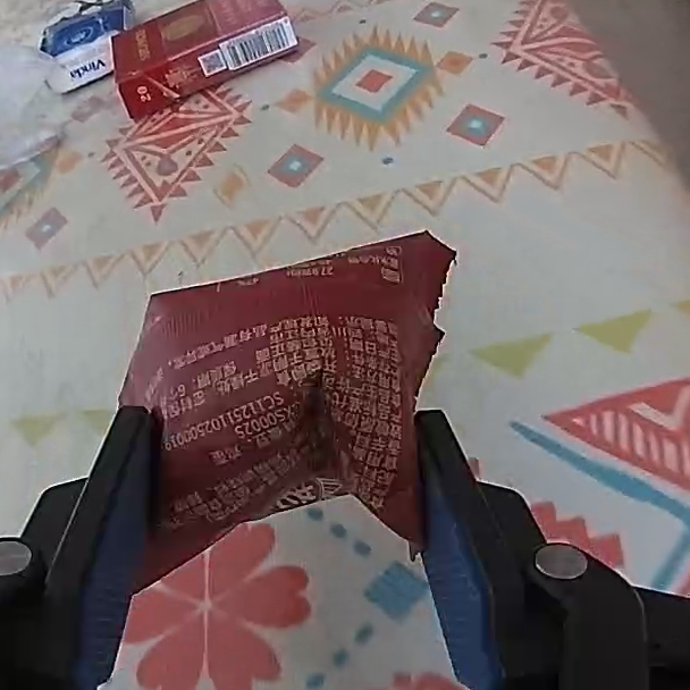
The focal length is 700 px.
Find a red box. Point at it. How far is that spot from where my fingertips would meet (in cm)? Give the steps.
Where the fingertips would meet: pixel (281, 435), depth ≈ 12.9 cm
Red box: pixel (228, 32), depth ≈ 31.4 cm
Forward = object depth - fingertip depth = 31.4 - 12.9 = 18.5 cm
Right of the fingertips ≈ -2.3 cm
Down from the fingertips ≈ -13.5 cm
Straight-line distance = √(forward² + right² + down²) = √(18.5² + (-2.3)² + (-13.5)²) = 23.0 cm
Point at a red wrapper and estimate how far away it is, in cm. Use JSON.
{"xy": [278, 380], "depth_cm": 10.5}
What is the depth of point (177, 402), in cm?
10.8
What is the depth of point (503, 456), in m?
0.17
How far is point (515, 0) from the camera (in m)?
0.30
